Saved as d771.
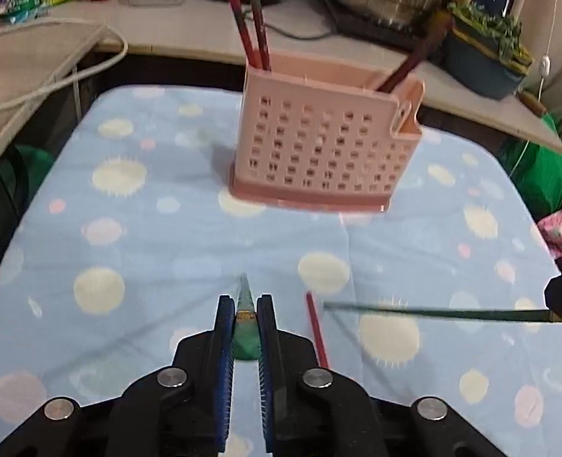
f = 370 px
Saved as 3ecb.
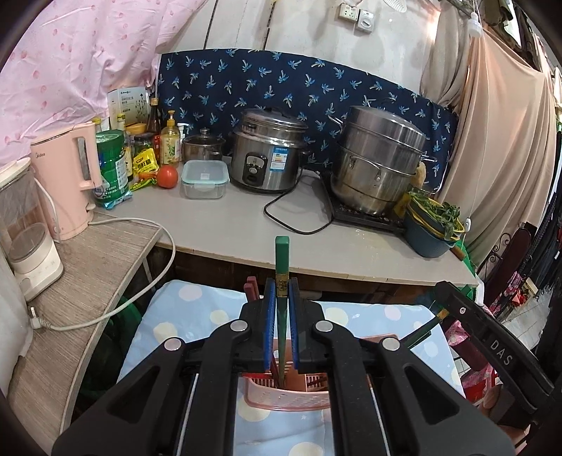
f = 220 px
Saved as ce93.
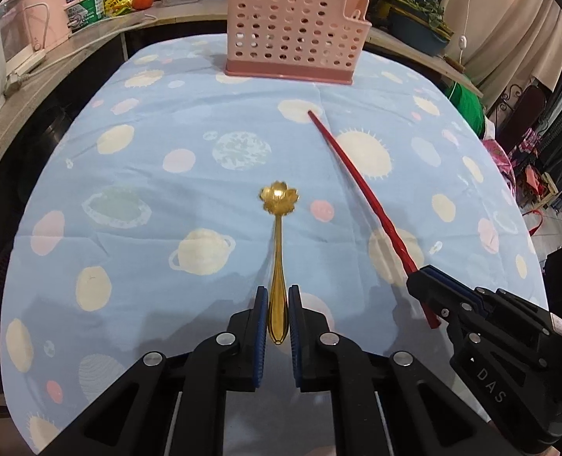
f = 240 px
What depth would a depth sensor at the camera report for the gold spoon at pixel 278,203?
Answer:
~0.179 meters
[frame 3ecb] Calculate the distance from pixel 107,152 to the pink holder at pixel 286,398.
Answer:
~0.633 meters
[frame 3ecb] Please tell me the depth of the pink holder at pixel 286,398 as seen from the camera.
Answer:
~0.189 meters
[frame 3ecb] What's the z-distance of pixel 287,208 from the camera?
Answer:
~0.674 meters
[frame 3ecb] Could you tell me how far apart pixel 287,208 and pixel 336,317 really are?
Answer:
~0.373 meters
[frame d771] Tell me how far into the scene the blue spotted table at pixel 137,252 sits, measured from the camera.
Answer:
~0.315 meters
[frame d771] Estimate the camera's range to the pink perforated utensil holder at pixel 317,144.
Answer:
~0.339 meters
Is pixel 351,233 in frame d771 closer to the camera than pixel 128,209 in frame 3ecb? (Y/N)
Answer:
Y
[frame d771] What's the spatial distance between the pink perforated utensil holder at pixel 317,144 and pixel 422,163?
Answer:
~0.245 meters
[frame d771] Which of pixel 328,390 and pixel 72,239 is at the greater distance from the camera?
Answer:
pixel 72,239
